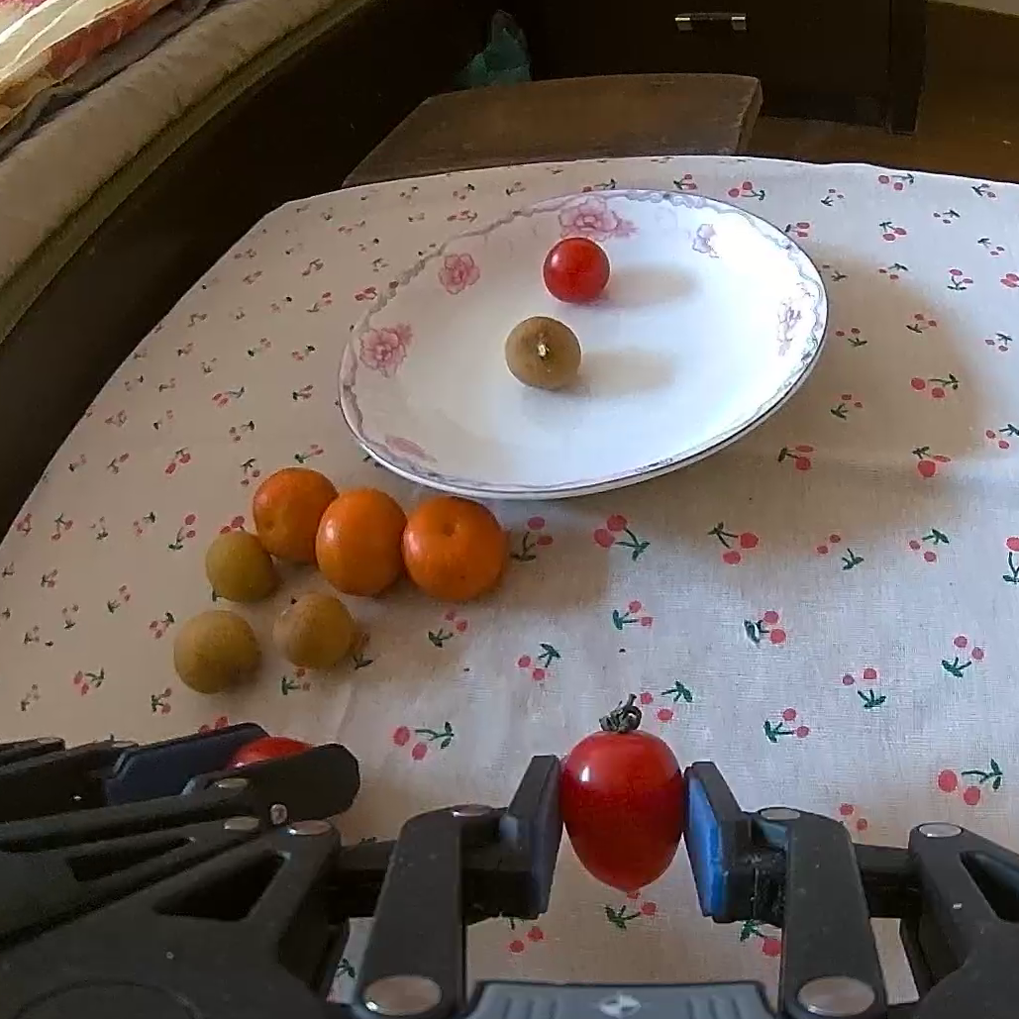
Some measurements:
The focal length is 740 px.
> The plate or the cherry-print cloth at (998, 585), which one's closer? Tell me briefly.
The cherry-print cloth, it seems.
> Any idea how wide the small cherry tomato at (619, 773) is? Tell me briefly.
About 1.0 inches, judging by the image.
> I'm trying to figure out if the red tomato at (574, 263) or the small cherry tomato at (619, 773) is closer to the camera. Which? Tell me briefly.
Closer: the small cherry tomato
